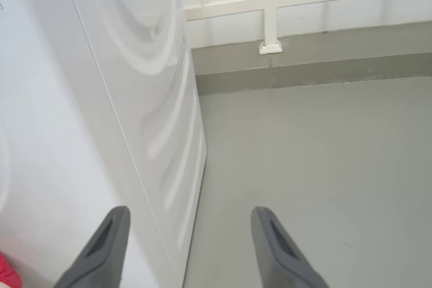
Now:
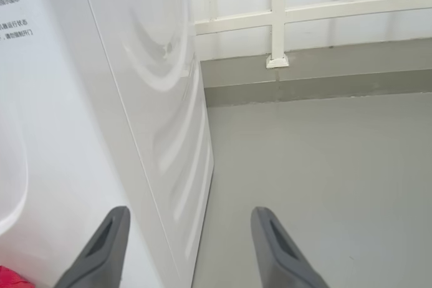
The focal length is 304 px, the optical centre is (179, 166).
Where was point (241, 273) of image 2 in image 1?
[235, 261]
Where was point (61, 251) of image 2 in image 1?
[49, 242]
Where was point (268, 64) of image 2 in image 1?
[261, 50]
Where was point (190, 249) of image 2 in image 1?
[183, 238]
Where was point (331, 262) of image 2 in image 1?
[326, 248]
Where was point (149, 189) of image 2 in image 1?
[137, 176]
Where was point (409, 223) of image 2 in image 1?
[404, 208]
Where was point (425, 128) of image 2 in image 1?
[419, 112]
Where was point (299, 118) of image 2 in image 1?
[293, 105]
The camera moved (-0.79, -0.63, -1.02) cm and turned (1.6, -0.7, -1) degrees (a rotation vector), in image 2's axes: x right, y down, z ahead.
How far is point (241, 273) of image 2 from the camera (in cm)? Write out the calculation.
Match in image 1: (235, 261)
Lens distortion: small
With the camera's turn undone = (235, 261) rotated by (-1.6, 0.7, 1) degrees = (238, 272)
Shift in x = 238 - 241 = -3 px, too small to triangulate
Depth ≈ 51.1 cm
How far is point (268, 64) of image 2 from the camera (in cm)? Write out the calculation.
Match in image 1: (261, 50)
Lens distortion: small
With the camera's turn undone = (261, 50) rotated by (-1.6, 0.7, 1) degrees = (266, 61)
Shift in y = 61 - 64 = -3 px, too small to triangulate
Depth ≈ 92.3 cm
